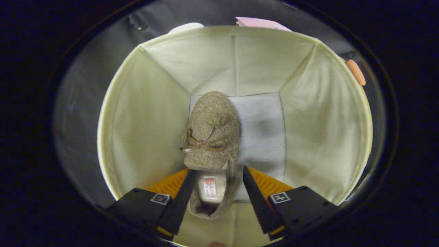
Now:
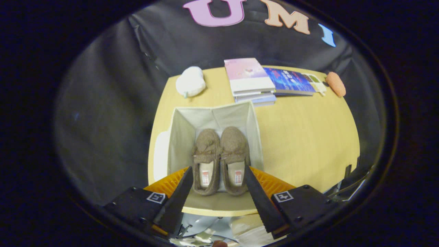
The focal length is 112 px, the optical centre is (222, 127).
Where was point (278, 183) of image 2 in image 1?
on the gripper
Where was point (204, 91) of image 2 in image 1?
hidden
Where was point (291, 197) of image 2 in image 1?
on the gripper
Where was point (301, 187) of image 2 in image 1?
on the gripper
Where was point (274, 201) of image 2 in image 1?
on the gripper
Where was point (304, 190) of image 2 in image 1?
on the gripper
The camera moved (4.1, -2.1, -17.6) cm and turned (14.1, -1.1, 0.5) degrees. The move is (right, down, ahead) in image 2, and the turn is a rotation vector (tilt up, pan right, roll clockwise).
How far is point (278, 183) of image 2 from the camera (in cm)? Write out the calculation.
Same point in image 1: it moves with the camera, so can't triangulate
Estimated depth ≈ 9.2 cm
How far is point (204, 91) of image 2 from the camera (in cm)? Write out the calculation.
Same point in image 1: hidden, so can't triangulate
Estimated depth ≈ 52.1 cm
